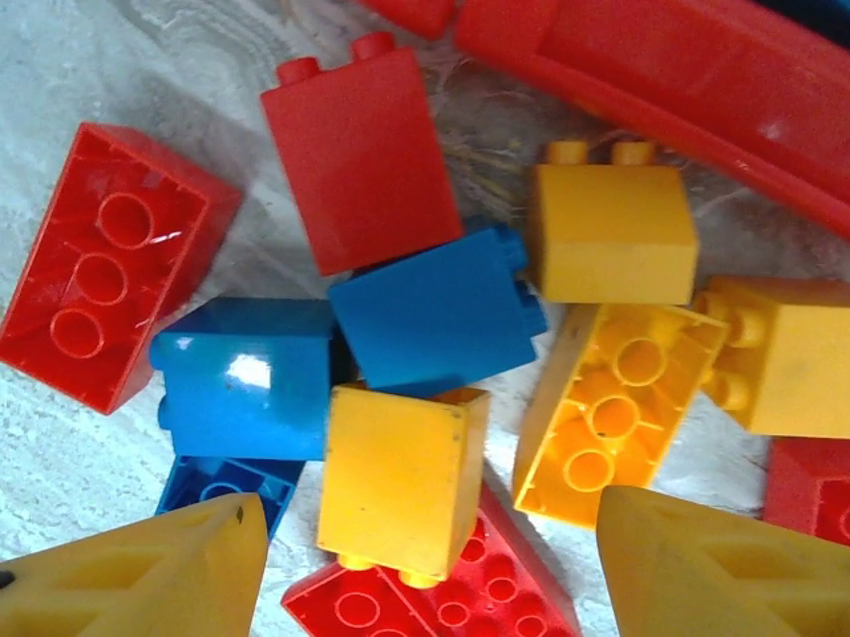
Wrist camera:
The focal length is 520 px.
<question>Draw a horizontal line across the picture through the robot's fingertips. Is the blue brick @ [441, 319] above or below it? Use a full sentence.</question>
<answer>In the picture, the blue brick @ [441, 319] is above the robot's fingertips.</answer>
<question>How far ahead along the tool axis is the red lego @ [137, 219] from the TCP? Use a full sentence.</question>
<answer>The along-axis distance from the fingertips to the red lego @ [137, 219] works out to 5.0 cm.</answer>
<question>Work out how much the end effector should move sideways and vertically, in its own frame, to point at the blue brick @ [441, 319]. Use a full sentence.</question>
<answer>The sideways and vertical offset from the gripper's axis to the blue brick @ [441, 319] is 0.2 cm to the right and 2.4 cm up.</answer>
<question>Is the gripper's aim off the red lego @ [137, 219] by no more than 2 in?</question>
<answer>No</answer>
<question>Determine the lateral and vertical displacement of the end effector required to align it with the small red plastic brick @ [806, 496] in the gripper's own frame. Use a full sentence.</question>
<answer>To line the gripper up with the small red plastic brick @ [806, 496] in its own frame, it should move 10.1 cm to the right and 3.0 cm down.</answer>
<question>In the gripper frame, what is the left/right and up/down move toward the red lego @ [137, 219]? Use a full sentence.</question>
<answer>Aligning the claw with the red lego @ [137, 219] in the end effector's frame takes 6.9 cm to the left and 4.1 cm up.</answer>
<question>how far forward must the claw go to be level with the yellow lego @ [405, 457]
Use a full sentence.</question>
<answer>Depth-wise, along the approach, the yellow lego @ [405, 457] lies in front of the fingers by 2.1 cm.</answer>
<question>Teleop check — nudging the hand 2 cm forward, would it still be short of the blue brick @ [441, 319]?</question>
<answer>Yes</answer>
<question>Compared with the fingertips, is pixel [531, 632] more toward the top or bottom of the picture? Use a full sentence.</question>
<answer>Pixel [531, 632] is nearer the bottom of the picture than the fingertips.</answer>
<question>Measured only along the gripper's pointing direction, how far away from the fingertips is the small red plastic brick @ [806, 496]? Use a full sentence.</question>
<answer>Projected onto the approach axis, the distance from the fingertips to the small red plastic brick @ [806, 496] comes to 3.4 cm.</answer>
